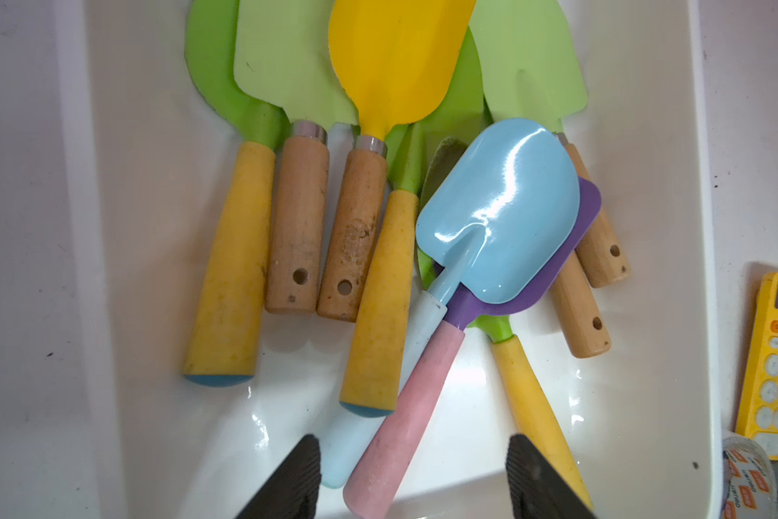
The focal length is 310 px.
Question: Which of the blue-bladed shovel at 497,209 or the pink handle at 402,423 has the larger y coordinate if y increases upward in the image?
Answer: the blue-bladed shovel

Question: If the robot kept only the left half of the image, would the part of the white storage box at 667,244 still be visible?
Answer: no

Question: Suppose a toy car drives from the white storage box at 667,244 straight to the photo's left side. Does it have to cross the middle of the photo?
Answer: yes

